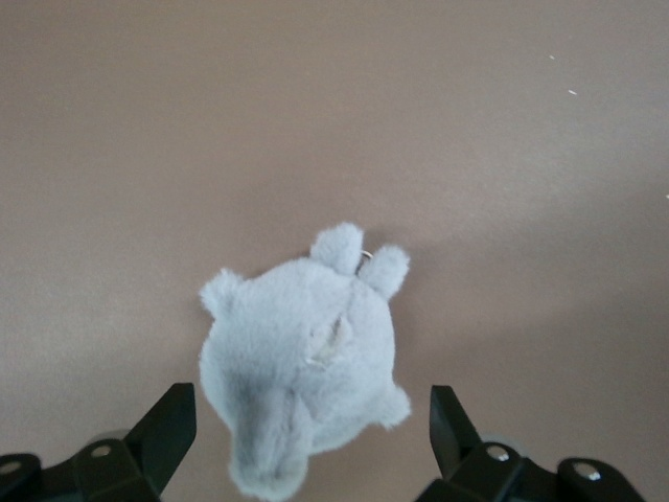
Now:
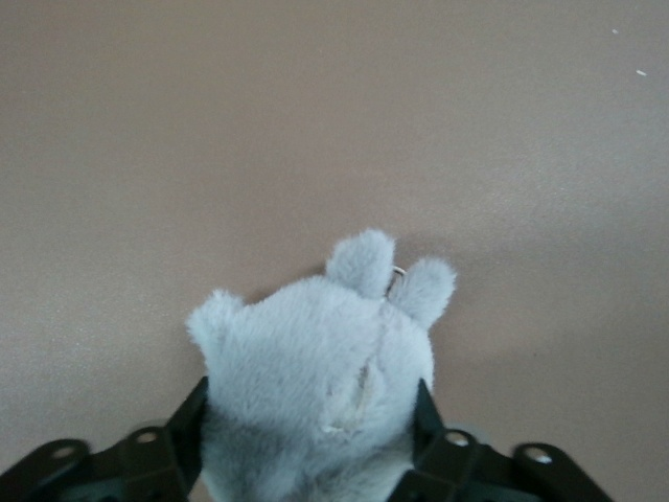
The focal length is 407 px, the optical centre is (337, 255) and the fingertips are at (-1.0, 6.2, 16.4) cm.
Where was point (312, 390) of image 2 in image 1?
[299, 332]
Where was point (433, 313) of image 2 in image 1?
[391, 287]
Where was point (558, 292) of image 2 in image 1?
[499, 272]
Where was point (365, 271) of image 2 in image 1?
[339, 253]
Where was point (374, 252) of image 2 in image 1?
[347, 240]
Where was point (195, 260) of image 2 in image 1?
[206, 245]
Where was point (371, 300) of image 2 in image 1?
[344, 276]
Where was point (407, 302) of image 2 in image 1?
[371, 278]
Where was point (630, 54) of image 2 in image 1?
[564, 77]
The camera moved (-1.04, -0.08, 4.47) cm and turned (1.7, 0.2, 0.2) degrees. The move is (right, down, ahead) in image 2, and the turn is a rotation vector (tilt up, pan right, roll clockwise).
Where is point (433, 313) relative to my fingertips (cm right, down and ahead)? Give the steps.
In image 1: (391, 287)
Lens distortion: small
With the camera's turn undone = (391, 287) rotated by (-1.7, -0.2, -0.2) degrees = (390, 299)
Parallax in x = 390 - 433 = -43 px
Pixels from centre = 390 - 337 = 53 px
Depth = (focal length * move right - pixels from centre * move ahead) / parallax = (407 * (-1.04) - 53 * 4.47) / (-43) = (-423.28 - 236.91) / (-43) = -660.19 / (-43) = 15.4 cm
Right of the camera = (x - centre x) * depth / focal length = (433 - 337) * 15.4 / 407 = 3.6 cm
Down from the camera = (y - centre y) * depth / focal length = (313 - 255) * 15.4 / 407 = 2.2 cm
From the fingertips = (right, down, depth) - fingertips = (3.6, 2.2, 15.4) - (-1.0, 6.2, 16.4) = (4.6, -4.0, -1.0) cm
Between the fingers? no
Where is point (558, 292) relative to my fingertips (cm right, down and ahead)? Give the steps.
In image 1: (499, 272)
Lens distortion: small
With the camera's turn undone = (499, 272) rotated by (-1.7, -0.2, -0.2) degrees = (498, 284)
Parallax in x = 498 - 558 = -60 px
Pixels from centre = 498 - 337 = 161 px
Depth = (focal length * move right - pixels from centre * move ahead) / parallax = (407 * (-1.04) - 161 * 4.47) / (-60) = (-423.28 - 719.67) / (-60) = -1142.95 / (-60) = 19.0 cm
Right of the camera = (x - centre x) * depth / focal length = (558 - 337) * 19.0 / 407 = 10.3 cm
Down from the camera = (y - centre y) * depth / focal length = (292 - 255) * 19.0 / 407 = 1.7 cm
From the fingertips = (right, down, depth) - fingertips = (10.3, 1.7, 19.0) - (-1.0, 6.2, 16.4) = (11.3, -4.5, 2.6) cm
Between the fingers? no
